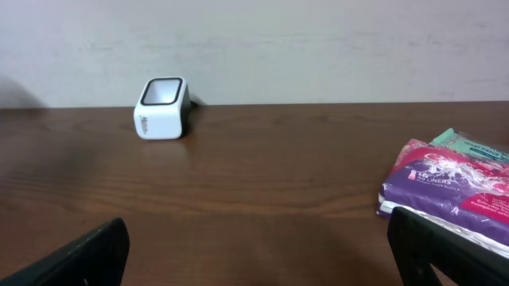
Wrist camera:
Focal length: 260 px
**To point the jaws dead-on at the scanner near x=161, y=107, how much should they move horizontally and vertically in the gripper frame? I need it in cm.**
left by 16.7 centimetres, down by 6.6 centimetres

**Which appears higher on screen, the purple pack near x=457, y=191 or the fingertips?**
the purple pack near x=457, y=191

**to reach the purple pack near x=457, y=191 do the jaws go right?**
yes

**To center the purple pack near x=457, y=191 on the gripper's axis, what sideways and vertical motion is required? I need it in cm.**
right by 20.8 centimetres, down by 8.2 centimetres

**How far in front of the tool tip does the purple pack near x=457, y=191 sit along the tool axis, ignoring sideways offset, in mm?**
145 millimetres

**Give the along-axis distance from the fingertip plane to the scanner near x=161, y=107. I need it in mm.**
378 millimetres

